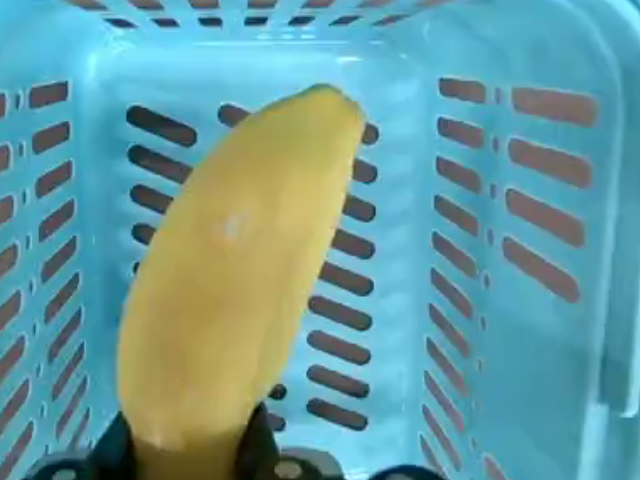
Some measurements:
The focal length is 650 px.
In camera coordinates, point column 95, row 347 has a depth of 30 cm.
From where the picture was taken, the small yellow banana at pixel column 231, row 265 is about 13 cm away.
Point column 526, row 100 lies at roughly 21 cm from the camera.
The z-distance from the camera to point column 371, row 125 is 30 cm.
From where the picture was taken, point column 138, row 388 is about 13 cm away.
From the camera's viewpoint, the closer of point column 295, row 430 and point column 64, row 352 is point column 64, row 352.
